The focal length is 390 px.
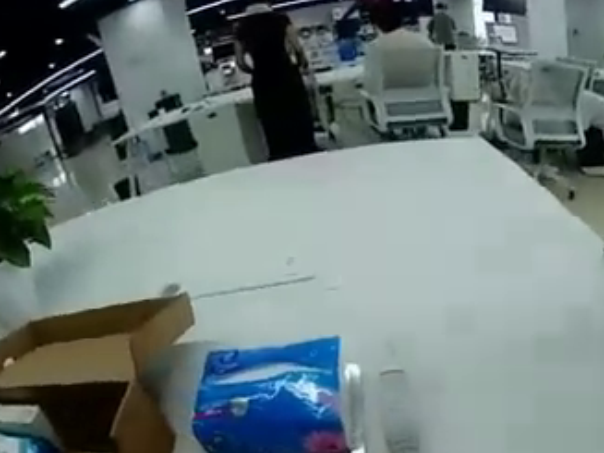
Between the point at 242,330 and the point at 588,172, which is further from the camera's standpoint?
the point at 588,172

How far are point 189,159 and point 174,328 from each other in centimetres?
396.1

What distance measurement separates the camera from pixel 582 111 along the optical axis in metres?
2.12

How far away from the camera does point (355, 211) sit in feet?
2.32

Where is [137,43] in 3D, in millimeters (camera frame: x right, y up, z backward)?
(-2372, 2789, -4915)

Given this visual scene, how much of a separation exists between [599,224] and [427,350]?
2.17 metres

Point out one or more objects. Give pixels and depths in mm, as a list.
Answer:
- worktop [483,287]: 449 mm
- table [519,342]: 355 mm

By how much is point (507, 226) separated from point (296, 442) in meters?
0.48

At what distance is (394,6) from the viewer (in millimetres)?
2790

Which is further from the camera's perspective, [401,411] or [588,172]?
[588,172]

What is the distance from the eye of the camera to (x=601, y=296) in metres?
0.38

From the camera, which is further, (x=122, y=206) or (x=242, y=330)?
(x=122, y=206)

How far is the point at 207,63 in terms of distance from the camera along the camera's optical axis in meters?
5.43

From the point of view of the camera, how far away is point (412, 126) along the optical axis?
7.784ft

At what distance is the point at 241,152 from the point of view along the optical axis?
327.9cm

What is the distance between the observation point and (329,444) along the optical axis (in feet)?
0.91

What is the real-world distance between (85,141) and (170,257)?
5548mm

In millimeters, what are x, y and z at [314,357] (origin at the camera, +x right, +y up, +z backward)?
(11, -114, -327)
